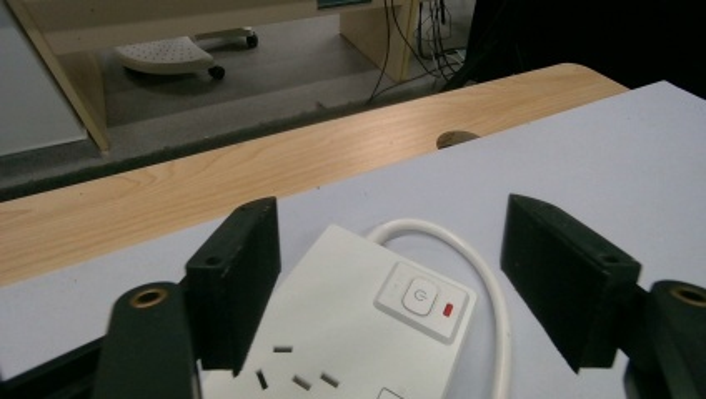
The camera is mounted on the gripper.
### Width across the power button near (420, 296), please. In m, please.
My estimate is 0.012 m.

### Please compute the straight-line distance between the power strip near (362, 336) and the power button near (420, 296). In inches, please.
Roughly 1.3 in in a straight line.

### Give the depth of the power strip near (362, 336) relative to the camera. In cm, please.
I'd say 15.6 cm.

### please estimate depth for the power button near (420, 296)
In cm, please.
Roughly 16.7 cm from the viewpoint.

